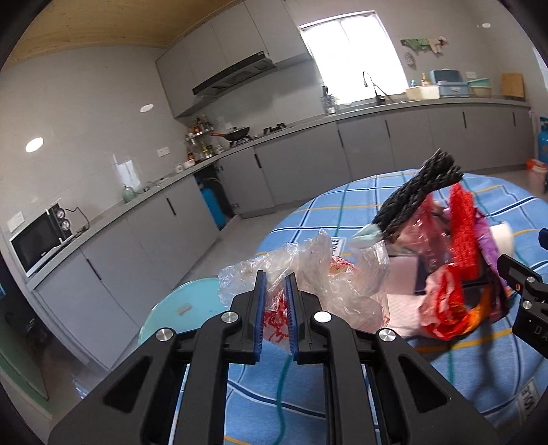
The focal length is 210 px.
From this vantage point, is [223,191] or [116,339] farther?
[223,191]

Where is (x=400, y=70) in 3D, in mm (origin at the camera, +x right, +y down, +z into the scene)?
(1397, -1715, 1555)

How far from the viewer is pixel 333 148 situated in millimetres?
1750

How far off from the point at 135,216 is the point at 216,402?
4.926 ft

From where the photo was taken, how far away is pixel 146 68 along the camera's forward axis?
1.775 metres

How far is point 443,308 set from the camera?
0.343 ft

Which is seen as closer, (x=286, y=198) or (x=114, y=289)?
(x=114, y=289)

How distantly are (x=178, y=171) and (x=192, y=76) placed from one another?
1.235 metres

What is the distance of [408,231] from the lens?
0.185m

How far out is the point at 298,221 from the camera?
0.464 meters

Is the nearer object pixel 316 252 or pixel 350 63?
pixel 316 252

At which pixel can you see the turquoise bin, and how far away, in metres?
(181, 308), 0.418 metres

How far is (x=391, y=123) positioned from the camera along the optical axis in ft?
4.811

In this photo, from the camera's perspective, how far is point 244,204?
2.347 meters

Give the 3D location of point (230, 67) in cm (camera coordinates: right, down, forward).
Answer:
(-45.2, -160.6, 168.3)

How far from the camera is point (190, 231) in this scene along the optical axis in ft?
5.557

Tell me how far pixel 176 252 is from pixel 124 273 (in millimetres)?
500

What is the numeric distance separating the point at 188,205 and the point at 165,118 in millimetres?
1397

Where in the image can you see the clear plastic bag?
[308, 274]
